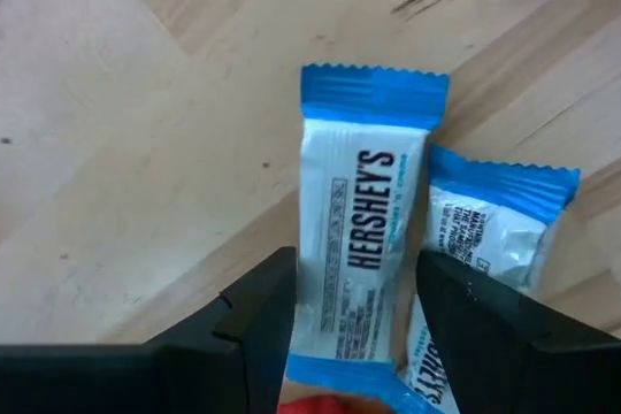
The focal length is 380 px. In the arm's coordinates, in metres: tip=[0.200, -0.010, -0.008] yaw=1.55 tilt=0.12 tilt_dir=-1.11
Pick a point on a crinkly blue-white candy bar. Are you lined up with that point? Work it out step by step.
Crinkly blue-white candy bar: at (358, 224)
Where the gripper would land: (369, 268)
Offset right in the picture ≈ -0.003 m
Offset up in the picture ≈ 0.019 m
Picture right, in the arm's axes = (cos(yaw), sin(yaw)) = (cos(1.55), sin(1.55)) = (0.021, 1.000)
Picture up, in the arm's axes = (-sin(yaw), cos(yaw)) = (-1.000, 0.021)
Move = offset right · picture right + offset up · picture up = -0.003 · (0.021, 1.000) + 0.019 · (-1.000, 0.021) = (-0.019, -0.003) m
New position = tip + move = (0.200, -0.010) + (-0.019, -0.003) = (0.181, -0.013) m
Distance to move = √((-0.019)² + (-0.003)²) = 0.019 m
Lined up (within 0.02 m)? 0.019 < 0.02, so yes
